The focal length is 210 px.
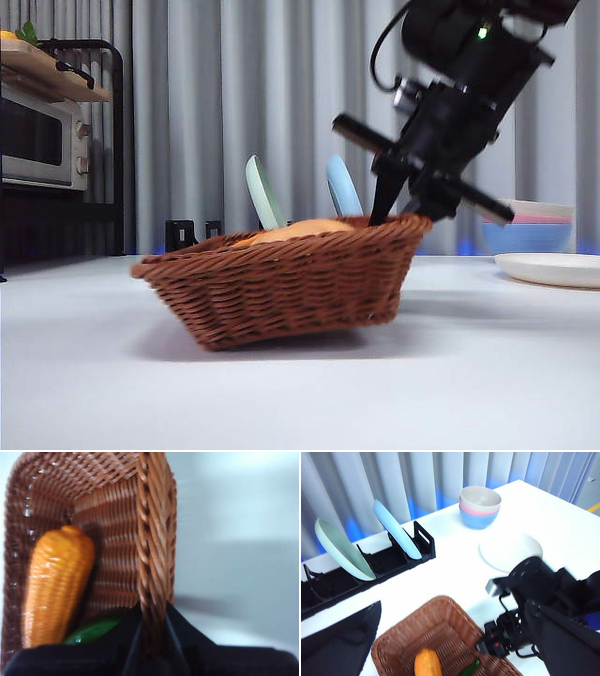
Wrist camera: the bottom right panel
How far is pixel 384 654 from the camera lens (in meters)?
0.08

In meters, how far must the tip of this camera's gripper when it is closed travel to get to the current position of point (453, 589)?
0.47

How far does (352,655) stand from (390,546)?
2.169 feet

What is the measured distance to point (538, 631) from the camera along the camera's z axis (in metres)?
0.09

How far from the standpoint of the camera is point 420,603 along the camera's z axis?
0.57 m

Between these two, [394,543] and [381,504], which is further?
[394,543]

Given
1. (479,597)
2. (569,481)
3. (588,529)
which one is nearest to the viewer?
(479,597)

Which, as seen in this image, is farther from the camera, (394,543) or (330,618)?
(394,543)

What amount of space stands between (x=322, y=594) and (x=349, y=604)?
0.07 metres

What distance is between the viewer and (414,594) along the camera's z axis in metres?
0.59

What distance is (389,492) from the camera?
0.73 m

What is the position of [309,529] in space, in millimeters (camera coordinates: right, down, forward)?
(-446, -108, 656)

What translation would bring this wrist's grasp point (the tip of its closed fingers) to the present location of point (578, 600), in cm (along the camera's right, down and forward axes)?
(16.2, 2.1, 14.6)

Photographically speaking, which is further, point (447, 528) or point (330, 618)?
point (447, 528)

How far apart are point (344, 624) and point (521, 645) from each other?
6.8 cm

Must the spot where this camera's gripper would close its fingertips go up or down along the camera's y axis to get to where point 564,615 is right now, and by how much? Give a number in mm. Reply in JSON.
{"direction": "down", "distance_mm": 38}

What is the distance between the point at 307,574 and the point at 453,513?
550 mm

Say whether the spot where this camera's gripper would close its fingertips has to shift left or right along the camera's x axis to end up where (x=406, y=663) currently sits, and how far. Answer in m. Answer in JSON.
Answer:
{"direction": "left", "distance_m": 0.100}

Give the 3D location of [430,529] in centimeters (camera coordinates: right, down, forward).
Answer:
(-8.8, -13.3, 79.8)

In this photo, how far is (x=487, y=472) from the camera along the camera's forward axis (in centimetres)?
97.6

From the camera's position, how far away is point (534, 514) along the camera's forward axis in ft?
2.88

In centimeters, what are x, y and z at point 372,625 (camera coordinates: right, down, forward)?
(-3.4, 2.6, 9.0)

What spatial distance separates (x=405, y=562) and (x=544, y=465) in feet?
3.06

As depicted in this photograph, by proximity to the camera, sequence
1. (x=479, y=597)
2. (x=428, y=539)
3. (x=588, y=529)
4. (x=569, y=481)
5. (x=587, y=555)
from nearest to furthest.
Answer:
(x=479, y=597) → (x=428, y=539) → (x=587, y=555) → (x=588, y=529) → (x=569, y=481)

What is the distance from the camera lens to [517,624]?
0.10m

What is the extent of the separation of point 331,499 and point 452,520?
41.4 cm

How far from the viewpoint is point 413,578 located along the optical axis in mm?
632
